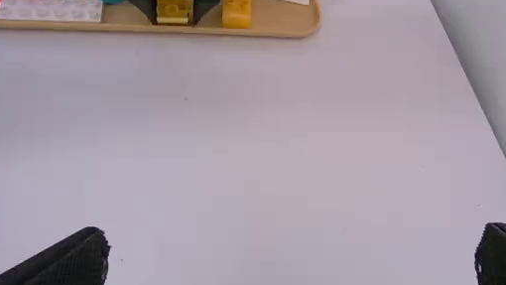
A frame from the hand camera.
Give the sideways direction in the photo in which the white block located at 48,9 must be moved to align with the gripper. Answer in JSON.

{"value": "right"}

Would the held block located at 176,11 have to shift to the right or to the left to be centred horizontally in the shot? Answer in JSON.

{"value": "right"}

